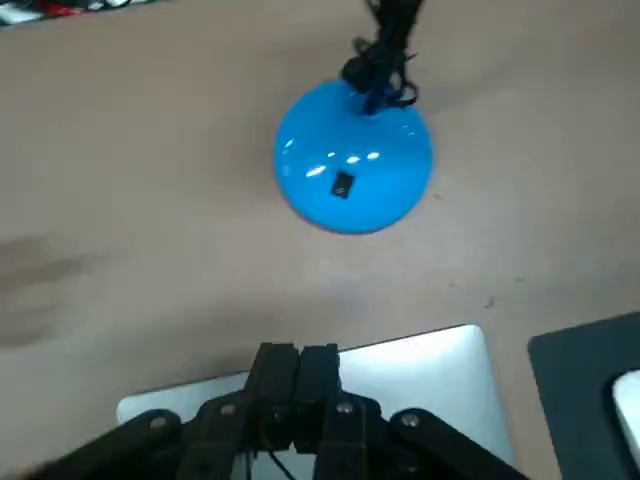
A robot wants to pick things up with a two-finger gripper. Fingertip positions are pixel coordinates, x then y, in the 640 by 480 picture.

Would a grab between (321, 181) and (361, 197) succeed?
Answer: Yes

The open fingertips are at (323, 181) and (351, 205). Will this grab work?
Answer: Yes

